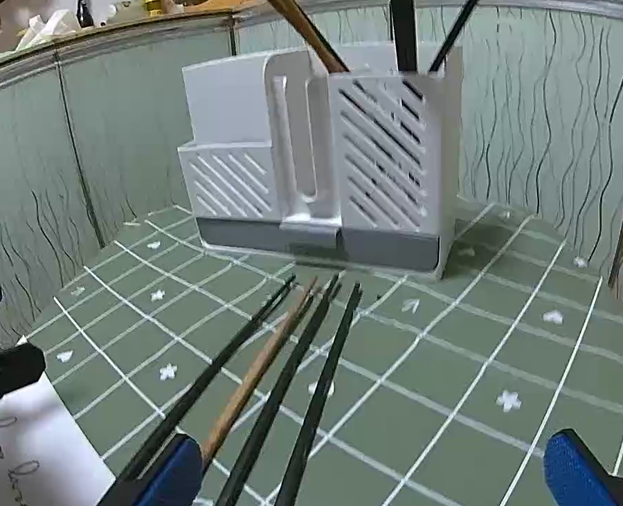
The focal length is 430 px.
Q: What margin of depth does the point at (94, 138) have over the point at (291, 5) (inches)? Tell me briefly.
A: Estimated 20.8 inches.
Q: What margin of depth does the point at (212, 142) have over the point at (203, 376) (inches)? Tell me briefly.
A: Estimated 4.8 inches.
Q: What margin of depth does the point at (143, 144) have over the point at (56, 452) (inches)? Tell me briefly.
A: Estimated 26.2 inches.
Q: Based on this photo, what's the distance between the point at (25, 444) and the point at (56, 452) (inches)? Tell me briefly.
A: Approximately 1.3 inches.
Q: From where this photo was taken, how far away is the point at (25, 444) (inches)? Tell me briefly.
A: Roughly 8.6 inches from the viewpoint.
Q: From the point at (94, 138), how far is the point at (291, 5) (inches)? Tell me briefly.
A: Roughly 27.2 inches in a straight line.
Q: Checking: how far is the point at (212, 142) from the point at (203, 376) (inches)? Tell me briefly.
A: ~8.6 inches
